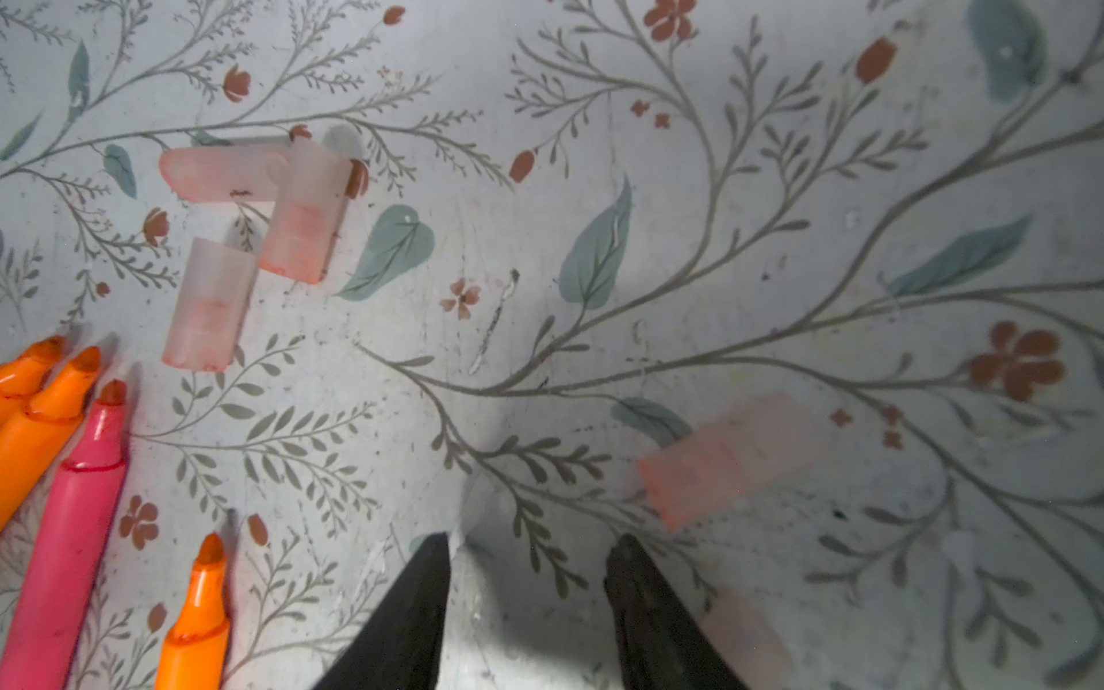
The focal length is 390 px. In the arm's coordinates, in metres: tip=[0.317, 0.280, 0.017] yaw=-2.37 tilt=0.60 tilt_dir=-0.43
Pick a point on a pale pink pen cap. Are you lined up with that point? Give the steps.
Pale pink pen cap: at (220, 269)
Going straight down, the gripper lands at: (533, 546)
Offset right in the picture ≈ -0.089 m
Offset up in the picture ≈ 0.071 m
Picture right, in the arm's axes = (cos(yaw), sin(yaw)) = (cos(-2.37), sin(-2.37)) = (-0.717, -0.697)
Picture up, in the arm's axes = (-sin(yaw), cos(yaw)) = (0.697, -0.717)
Move = offset right × picture right + offset up × picture up = -0.089 × (-0.717, -0.697) + 0.071 × (0.697, -0.717) = (0.113, 0.011) m
Target = tip + move = (0.317, 0.280) + (0.113, 0.011) = (0.430, 0.291) m
Distance to move = √(0.113² + 0.011²) = 0.114 m
Lined up (within 0.02 m)? 0.114 ≥ 0.02, so no
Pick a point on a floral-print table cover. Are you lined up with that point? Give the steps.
Floral-print table cover: at (680, 207)
Going straight down, the gripper lands at: (533, 546)
Offset right in the picture ≈ 0.039 m
Offset up in the picture ≈ 0.080 m
Picture right, in the arm's axes = (cos(yaw), sin(yaw)) = (cos(-2.37), sin(-2.37)) = (-0.717, -0.697)
Picture up, in the arm's axes = (-sin(yaw), cos(yaw)) = (0.697, -0.717)
Move = offset right × picture right + offset up × picture up = 0.039 × (-0.717, -0.697) + 0.080 × (0.697, -0.717) = (0.028, -0.085) m
Target = tip + move = (0.317, 0.280) + (0.028, -0.085) = (0.345, 0.195) m
Distance to move = √(0.028² + (-0.085)²) = 0.089 m
Lined up (within 0.02 m)? 0.089 ≥ 0.02, so no
